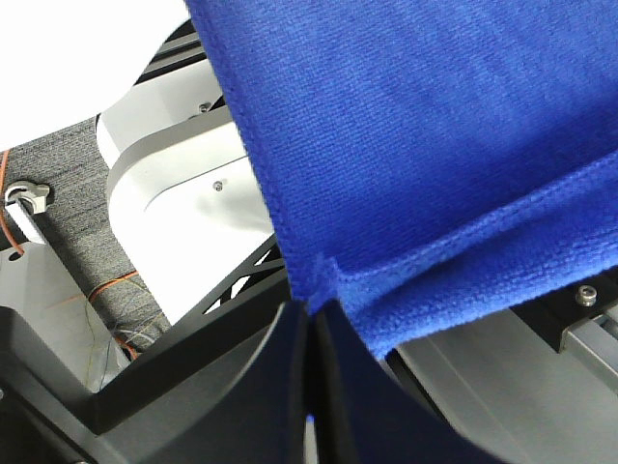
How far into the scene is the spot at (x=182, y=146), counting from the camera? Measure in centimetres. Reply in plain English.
Seen from the camera, the spot at (x=182, y=146) lies at a depth of 43.1 centimetres.
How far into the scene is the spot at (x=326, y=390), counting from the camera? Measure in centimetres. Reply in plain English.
Seen from the camera, the spot at (x=326, y=390) lies at a depth of 8.4 centimetres.
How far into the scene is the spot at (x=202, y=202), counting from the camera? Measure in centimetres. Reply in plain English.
Seen from the camera, the spot at (x=202, y=202) lies at a depth of 44.0 centimetres.
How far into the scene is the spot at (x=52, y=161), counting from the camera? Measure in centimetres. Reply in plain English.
Seen from the camera, the spot at (x=52, y=161) lies at a depth of 87.6 centimetres.
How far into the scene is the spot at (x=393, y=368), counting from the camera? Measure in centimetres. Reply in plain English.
Seen from the camera, the spot at (x=393, y=368) lies at a depth of 37.9 centimetres.
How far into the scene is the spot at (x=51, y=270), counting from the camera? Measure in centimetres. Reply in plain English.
Seen from the camera, the spot at (x=51, y=270) lies at a depth of 89.3 centimetres.
